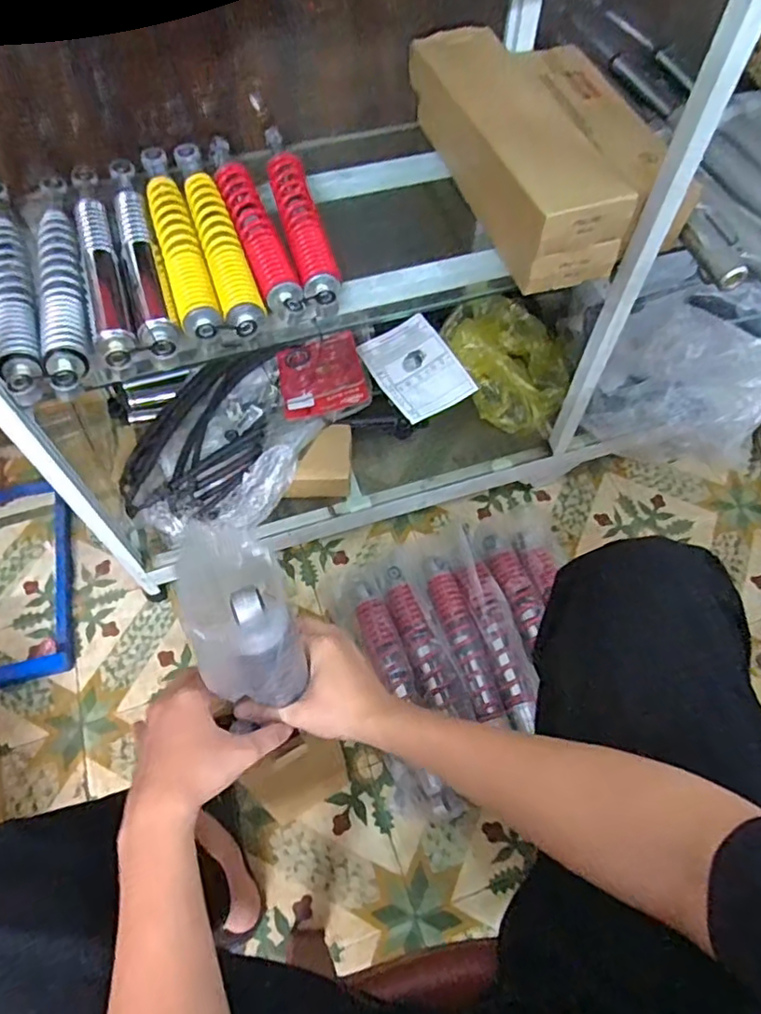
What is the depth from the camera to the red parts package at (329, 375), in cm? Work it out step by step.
Edge pixels: (280, 392), (363, 366)
Actual size parallel to the image plane ≈ 14.7 cm
Apparent size = √((363 − 280)² + (392 − 366)²) = 87 px
Focal length ≈ 600 px
Distance = focal length × actual size ÷ apparent size = 600 × 14.7 ÷ 87 = 101.4 cm
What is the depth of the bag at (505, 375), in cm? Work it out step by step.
Edge pixels: (481, 297), (546, 437)
Actual size parallel to the image plane ≈ 27.3 cm
Apparent size = √((546 − 481)² + (437 − 297)²) = 154 px
Distance = focal length × actual size ÷ apparent size = 600 × 27.3 ÷ 154 = 106.4 cm
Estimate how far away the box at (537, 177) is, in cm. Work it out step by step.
Edge pixels: (452, 29), (604, 277)
Actual size parallel to the image plane ≈ 36.4 cm
Apparent size = √((604 − 452)² + (277 − 29)²) = 291 px
Distance = focal length × actual size ÷ apparent size = 600 × 36.4 ÷ 291 = 75.1 cm
